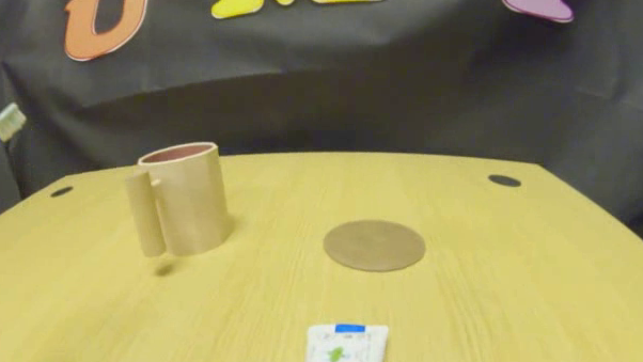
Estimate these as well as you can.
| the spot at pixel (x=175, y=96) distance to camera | 674 mm |
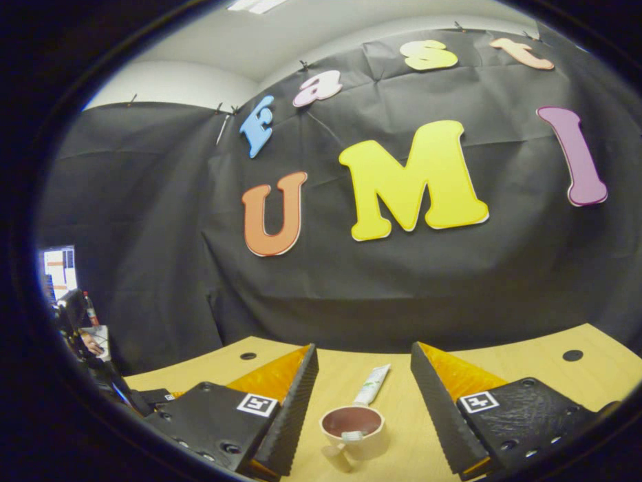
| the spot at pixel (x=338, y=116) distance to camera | 588 mm |
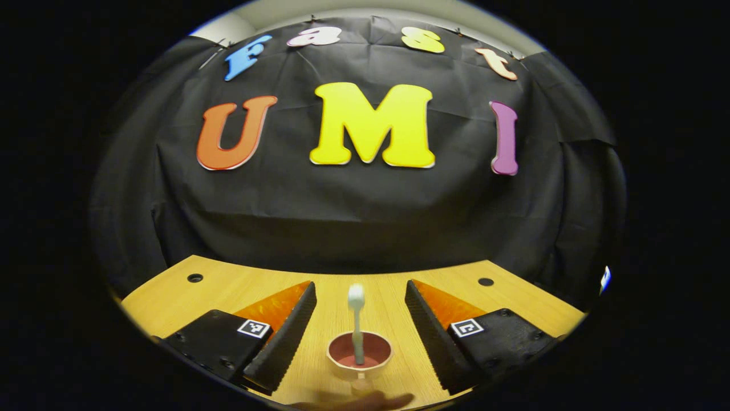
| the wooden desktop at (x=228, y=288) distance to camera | 310 mm |
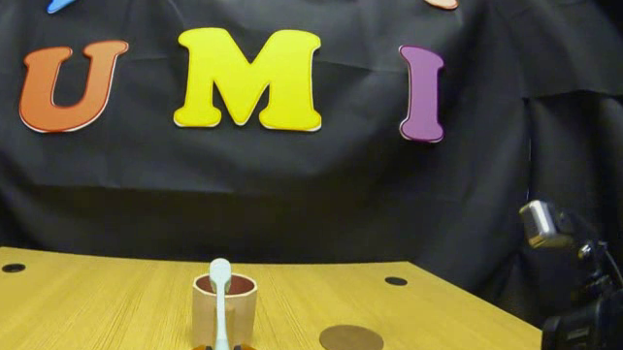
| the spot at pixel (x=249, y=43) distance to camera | 667 mm |
